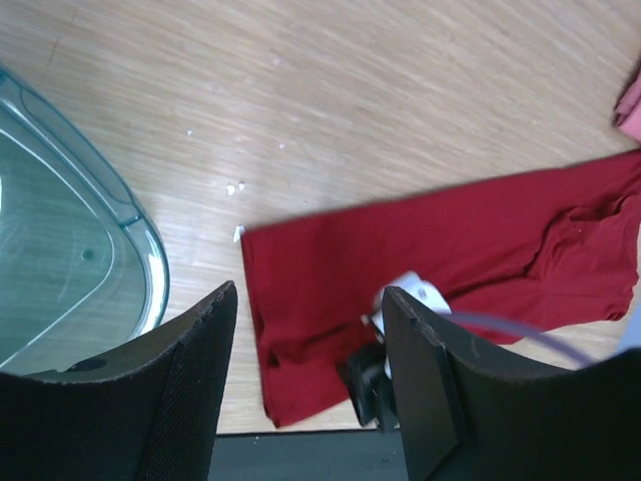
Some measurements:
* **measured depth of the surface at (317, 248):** 406 mm.
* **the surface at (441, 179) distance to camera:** 447 mm.
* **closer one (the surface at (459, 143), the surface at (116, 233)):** The surface at (116, 233).
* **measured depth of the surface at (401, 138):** 410 mm.
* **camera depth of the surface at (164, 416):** 76 mm.
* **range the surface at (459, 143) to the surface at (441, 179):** 45 mm.
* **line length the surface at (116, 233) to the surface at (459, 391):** 321 mm.
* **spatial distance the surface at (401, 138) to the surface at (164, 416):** 380 mm.
